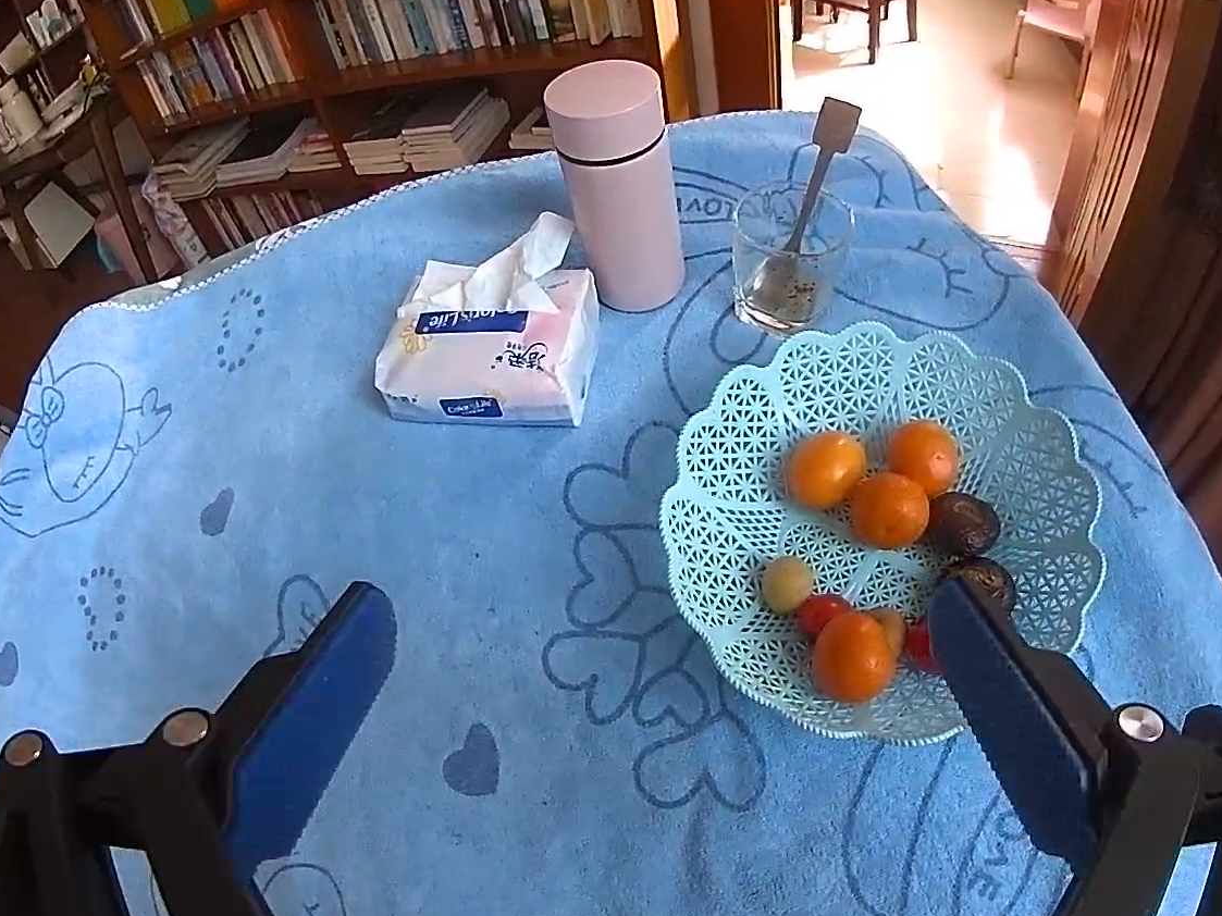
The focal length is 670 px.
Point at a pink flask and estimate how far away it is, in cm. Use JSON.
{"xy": [604, 110], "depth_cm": 32.3}
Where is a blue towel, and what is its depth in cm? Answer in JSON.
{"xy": [556, 837], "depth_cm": 26.2}
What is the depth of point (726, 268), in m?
0.461
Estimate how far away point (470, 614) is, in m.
0.334
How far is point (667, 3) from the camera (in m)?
1.051
